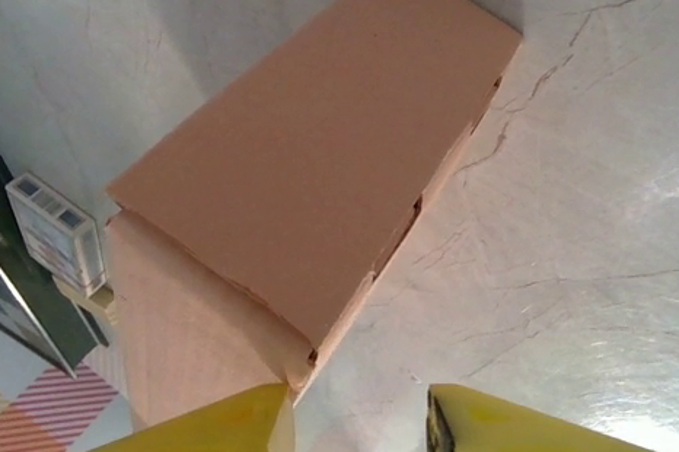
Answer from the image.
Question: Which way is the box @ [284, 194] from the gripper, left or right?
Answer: left

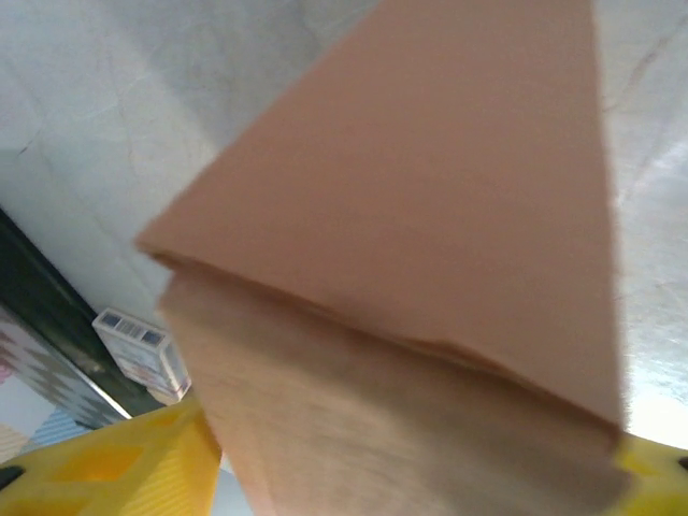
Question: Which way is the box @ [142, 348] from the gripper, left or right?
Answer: left

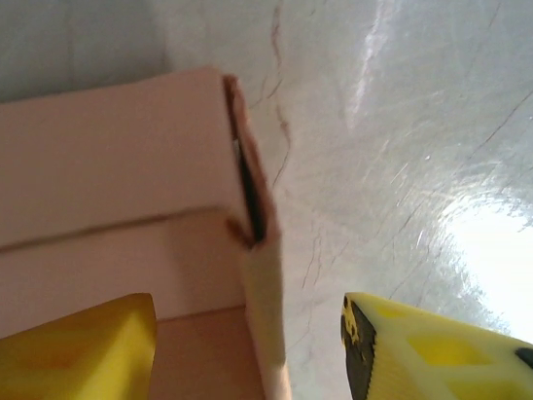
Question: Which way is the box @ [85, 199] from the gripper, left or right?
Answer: left

